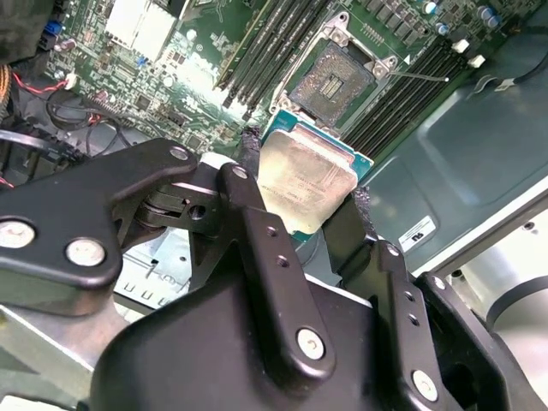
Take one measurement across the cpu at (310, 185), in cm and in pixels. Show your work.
Physical size ~ 4.1 cm
Edges: (261, 153), (340, 204)
Apparent size = sqrt((340 - 261)**2 + (204 - 153)**2) = 94 px
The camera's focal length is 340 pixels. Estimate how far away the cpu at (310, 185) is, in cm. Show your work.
Distance from the camera = focal length * physical size / apparent size = 340 * 4.1 / 94 = 14.8 cm
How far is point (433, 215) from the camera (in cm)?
24.8
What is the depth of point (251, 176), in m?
0.113
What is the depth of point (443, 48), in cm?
27.7
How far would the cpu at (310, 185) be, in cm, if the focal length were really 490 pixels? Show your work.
Distance from the camera = focal length * physical size / apparent size = 490 * 4.1 / 94 = 21.4 cm
